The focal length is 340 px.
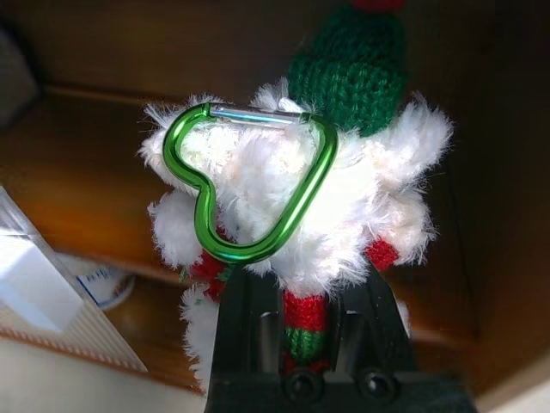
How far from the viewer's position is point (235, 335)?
69 millimetres

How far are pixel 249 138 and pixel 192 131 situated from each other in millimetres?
15

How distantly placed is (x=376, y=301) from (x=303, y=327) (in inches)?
0.71

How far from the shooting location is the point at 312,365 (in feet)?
0.27

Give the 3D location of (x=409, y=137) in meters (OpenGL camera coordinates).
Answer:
(0.034, 0.017, -0.082)

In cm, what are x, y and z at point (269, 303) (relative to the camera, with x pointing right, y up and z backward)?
(0.0, -2.1, -7.4)

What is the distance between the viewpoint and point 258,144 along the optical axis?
0.254 ft

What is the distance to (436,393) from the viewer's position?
6.1 cm

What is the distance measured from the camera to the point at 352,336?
7.5cm

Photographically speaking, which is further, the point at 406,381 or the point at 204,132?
the point at 204,132

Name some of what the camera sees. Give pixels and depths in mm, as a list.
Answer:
- toy (258, 176): 76 mm

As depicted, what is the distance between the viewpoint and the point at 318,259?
76mm

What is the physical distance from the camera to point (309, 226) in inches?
2.98

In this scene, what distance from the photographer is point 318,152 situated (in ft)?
0.24

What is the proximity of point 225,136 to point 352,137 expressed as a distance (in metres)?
0.03

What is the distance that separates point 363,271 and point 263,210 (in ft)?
0.09
